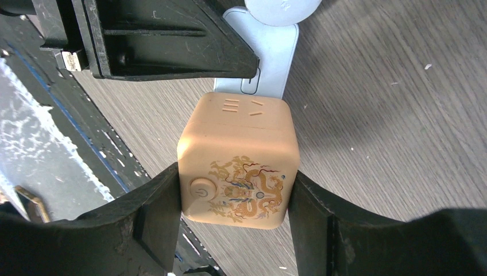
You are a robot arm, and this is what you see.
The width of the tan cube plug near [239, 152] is 5.5 centimetres.
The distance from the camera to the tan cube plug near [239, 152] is 10.9 centimetres.
